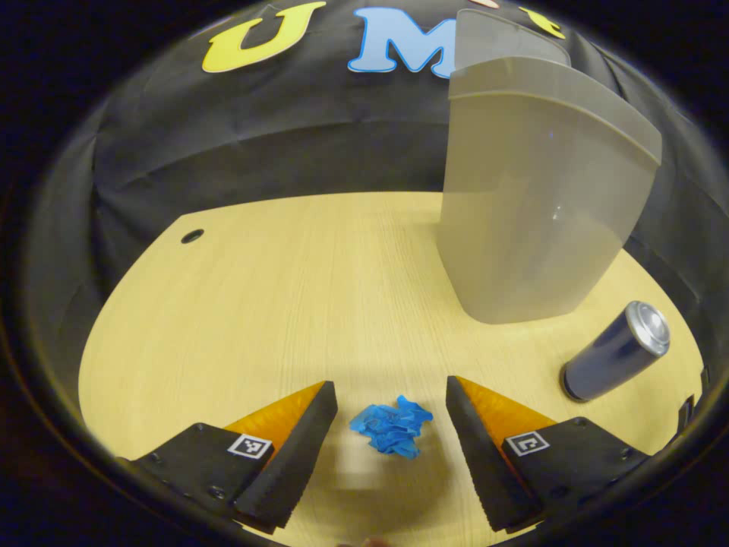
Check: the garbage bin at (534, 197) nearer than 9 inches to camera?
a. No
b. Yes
b.
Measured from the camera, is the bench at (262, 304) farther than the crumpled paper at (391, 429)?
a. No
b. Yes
b.
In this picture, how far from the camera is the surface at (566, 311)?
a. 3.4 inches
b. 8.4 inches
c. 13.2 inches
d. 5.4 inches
b.
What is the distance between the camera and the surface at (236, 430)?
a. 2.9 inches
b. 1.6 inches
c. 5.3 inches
a.
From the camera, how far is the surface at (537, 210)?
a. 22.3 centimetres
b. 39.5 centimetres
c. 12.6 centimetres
c.
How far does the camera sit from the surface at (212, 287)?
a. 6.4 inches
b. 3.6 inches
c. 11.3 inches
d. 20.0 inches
c.
